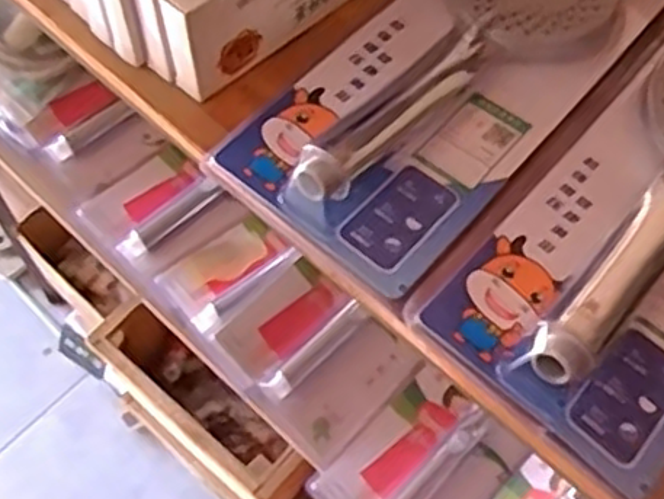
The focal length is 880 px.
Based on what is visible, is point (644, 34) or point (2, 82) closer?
point (644, 34)

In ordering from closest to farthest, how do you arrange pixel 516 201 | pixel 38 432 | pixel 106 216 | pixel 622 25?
1. pixel 516 201
2. pixel 622 25
3. pixel 106 216
4. pixel 38 432

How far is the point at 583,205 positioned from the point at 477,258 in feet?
0.228

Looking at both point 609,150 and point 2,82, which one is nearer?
point 609,150

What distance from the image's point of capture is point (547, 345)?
0.375 m

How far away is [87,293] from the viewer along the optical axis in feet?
4.779

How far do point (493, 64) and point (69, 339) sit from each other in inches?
49.31

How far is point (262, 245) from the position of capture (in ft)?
3.229

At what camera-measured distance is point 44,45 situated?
1.023 metres

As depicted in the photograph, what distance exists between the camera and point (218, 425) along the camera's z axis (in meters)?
1.284

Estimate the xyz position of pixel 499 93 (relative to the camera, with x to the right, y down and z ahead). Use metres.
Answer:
(0.095, -0.089, 0.492)

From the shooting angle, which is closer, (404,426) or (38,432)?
(404,426)

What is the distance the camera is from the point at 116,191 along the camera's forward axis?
102.5cm

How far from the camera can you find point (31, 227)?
1.421m

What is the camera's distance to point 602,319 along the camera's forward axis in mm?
385

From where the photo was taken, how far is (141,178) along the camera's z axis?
1.044 metres

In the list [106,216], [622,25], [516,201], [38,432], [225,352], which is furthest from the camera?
[38,432]

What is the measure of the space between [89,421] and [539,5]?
1274 millimetres

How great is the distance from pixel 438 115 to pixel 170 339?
89.3cm

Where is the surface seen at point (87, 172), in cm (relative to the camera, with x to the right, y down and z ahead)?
(-28.6, -9.1, 105.4)

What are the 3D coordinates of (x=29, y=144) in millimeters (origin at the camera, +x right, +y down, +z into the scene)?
(-366, -128, 1092)

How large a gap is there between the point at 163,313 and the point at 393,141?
58.0cm

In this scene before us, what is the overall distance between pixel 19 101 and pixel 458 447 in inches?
24.41
